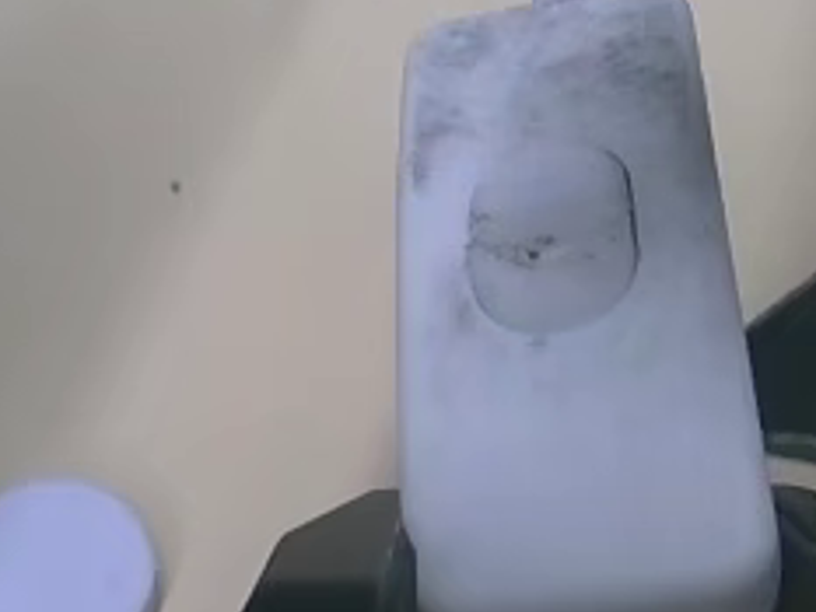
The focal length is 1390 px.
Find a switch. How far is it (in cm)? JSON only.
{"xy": [579, 312], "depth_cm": 10.0}
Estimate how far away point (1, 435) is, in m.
0.217
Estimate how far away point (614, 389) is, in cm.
9.7
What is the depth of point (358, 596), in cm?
8.2
